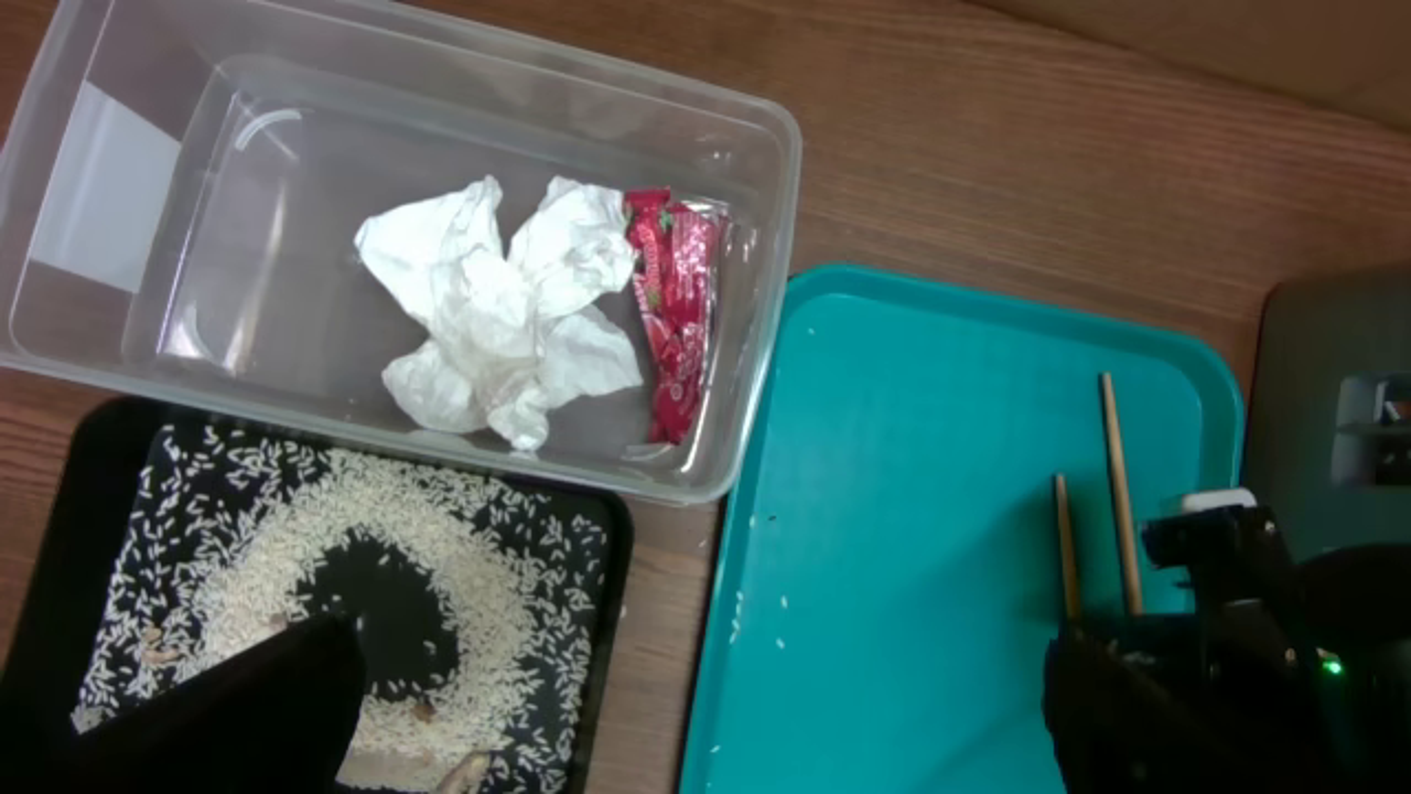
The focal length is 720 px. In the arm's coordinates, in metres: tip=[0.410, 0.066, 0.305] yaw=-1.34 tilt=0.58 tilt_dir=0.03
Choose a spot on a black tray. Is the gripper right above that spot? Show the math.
Black tray: pixel (51, 651)
Where the gripper would land: (633, 524)
Gap right in the image ≈ -0.285 m
Gap up in the image ≈ -0.063 m
Image right, in the arm's axes = (cos(yaw), sin(yaw)) = (cos(-1.34), sin(-1.34)) = (0.229, -0.973)
Image up, in the arm's axes = (-sin(yaw), cos(yaw)) = (0.973, 0.229)
Move = gap right × image right + gap up × image up = -0.285 × (0.229, -0.973) + (-0.063) × (0.973, 0.229) = (-0.127, 0.263) m
New position = tip + move = (0.410, 0.066) + (-0.127, 0.263) = (0.283, 0.329) m
Length of the move = √((-0.127)² + 0.263²) = 0.292 m
Lined up (within 0.02 m)? 0.292 ≥ 0.02, so no
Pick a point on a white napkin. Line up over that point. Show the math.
White napkin: pixel (525, 351)
Where the gripper would land: (633, 524)
Gap right in the image ≈ -0.056 m
Gap up in the image ≈ 0.088 m
Image right, in the arm's axes = (cos(yaw), sin(yaw)) = (cos(-1.34), sin(-1.34)) = (0.229, -0.973)
Image up, in the arm's axes = (-sin(yaw), cos(yaw)) = (0.973, 0.229)
Move = gap right × image right + gap up × image up = -0.056 × (0.229, -0.973) + 0.088 × (0.973, 0.229) = (0.073, 0.075) m
New position = tip + move = (0.410, 0.066) + (0.073, 0.075) = (0.483, 0.141) m
Length of the move = √(0.073² + 0.075²) = 0.105 m
Lined up before moving (within 0.02 m)? 0.105 ≥ 0.02, so no
